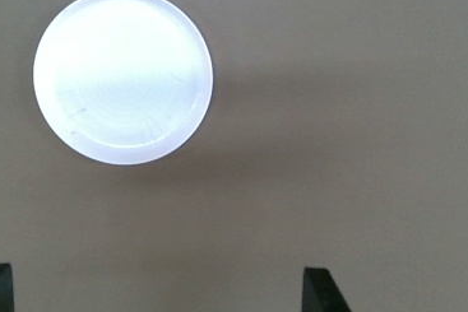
(1) how much do we shift the wrist sideways to center the fingers on the white plate at (123, 77)
(Unit: cm)
Solution: left by 6.2 cm
(2) Gripper-frame vertical error to the white plate at (123, 77) in cm?
Solution: up by 4.2 cm
(3) What's the approach distance from the fingertips to the white plate at (123, 77) in cm?
Solution: 37.3 cm
